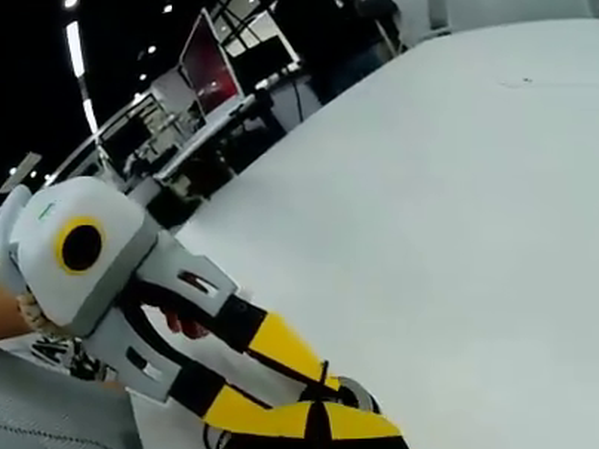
Looking through the camera, the surface at (232,215) is about 46.4 centimeters away.
The scene depth at the surface at (189,271) is 15.9 centimeters.
Of the surface at (383,350) and the surface at (165,193), the more distant from the viewpoint is the surface at (165,193).
The surface at (315,200) sits 35.1 centimeters from the camera.
Seen from the camera, the surface at (282,265) lies at a depth of 28.2 centimeters.
The distance from the camera to the surface at (463,0) is 133.1 centimeters.
